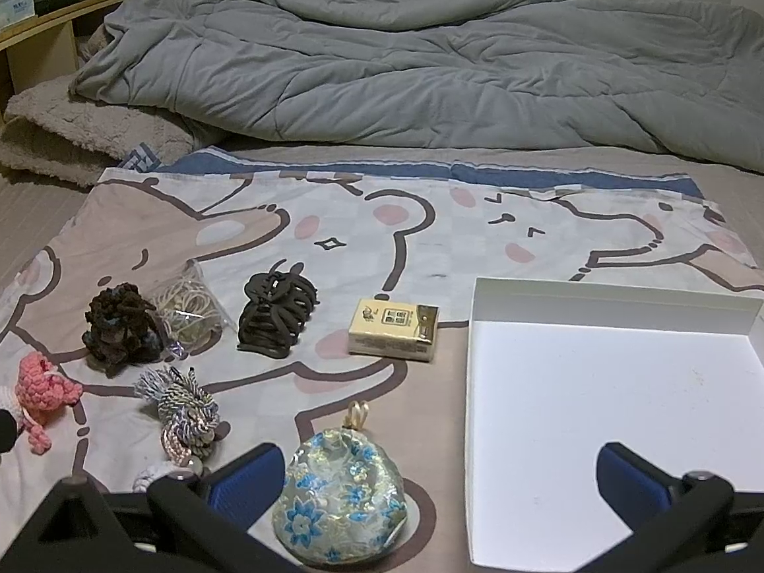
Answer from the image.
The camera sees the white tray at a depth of 16.5 in.
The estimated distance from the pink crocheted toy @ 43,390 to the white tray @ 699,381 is 23.7 in.
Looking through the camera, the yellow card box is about 16.7 in away.
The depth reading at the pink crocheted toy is 12.7 in.
